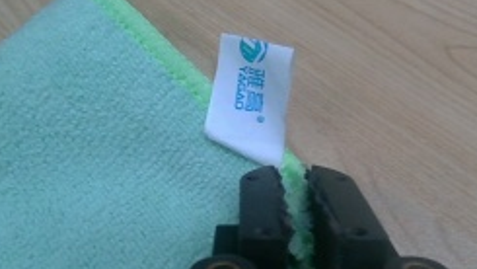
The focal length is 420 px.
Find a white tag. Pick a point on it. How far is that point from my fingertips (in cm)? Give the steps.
Where the fingertips would meet: pixel (289, 211), depth ≈ 11.2 cm
White tag: pixel (252, 76), depth ≈ 11.6 cm
Ahead = object depth - fingertip depth = 11.6 - 11.2 = 0.4 cm
Right of the fingertips ≈ -1.0 cm
Down from the fingertips ≈ -3.7 cm
Straight-line distance = sqrt(ahead^2 + right^2 + down^2) = sqrt(0.4^2 + (-1.0)^2 + (-3.7)^2) = 3.9 cm
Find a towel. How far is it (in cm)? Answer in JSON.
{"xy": [37, 203], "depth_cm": 10.8}
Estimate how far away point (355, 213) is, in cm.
8.0
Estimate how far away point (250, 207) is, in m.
0.083
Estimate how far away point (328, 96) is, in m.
0.129
